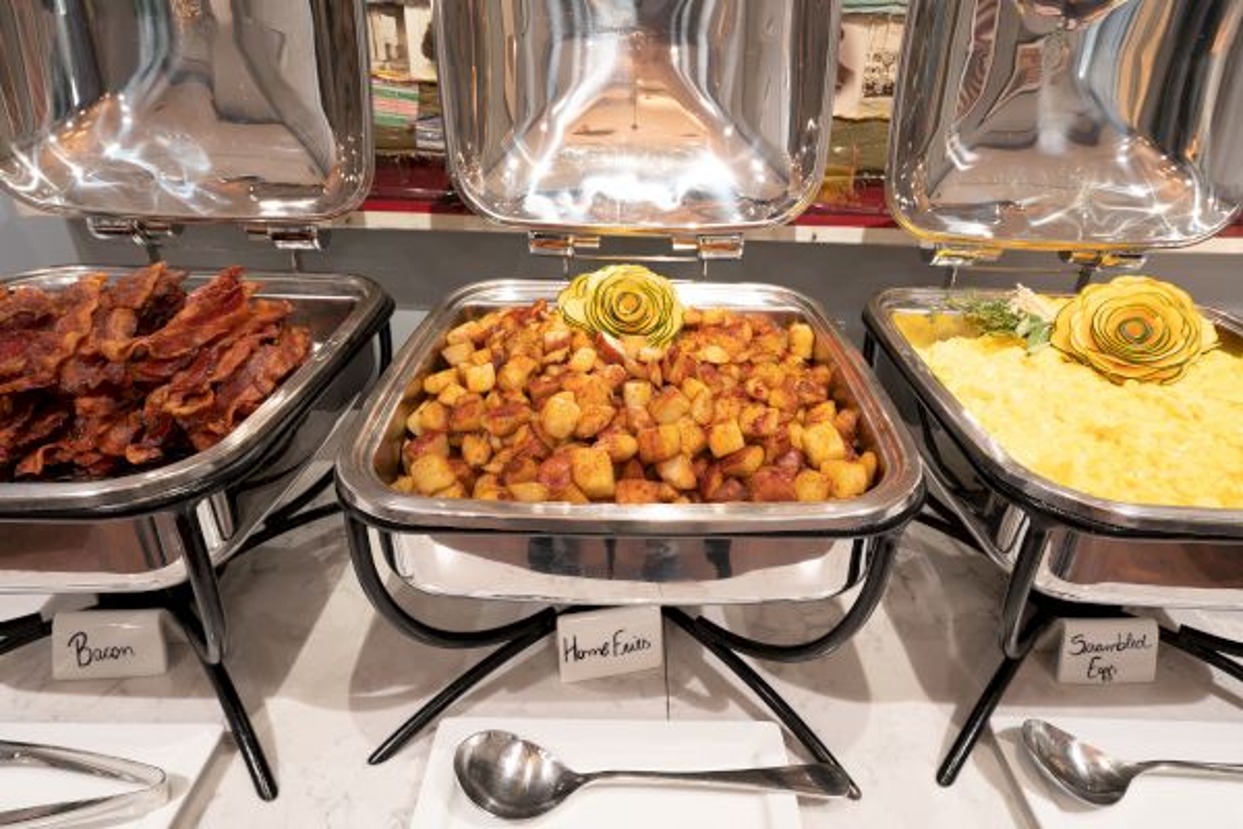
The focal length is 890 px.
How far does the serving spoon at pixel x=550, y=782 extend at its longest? 243 mm
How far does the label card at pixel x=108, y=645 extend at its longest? 78 mm
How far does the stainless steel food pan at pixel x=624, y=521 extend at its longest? 327 mm
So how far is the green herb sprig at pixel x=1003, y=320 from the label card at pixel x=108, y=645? 720 mm
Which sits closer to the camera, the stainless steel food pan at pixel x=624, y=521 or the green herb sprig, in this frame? The stainless steel food pan
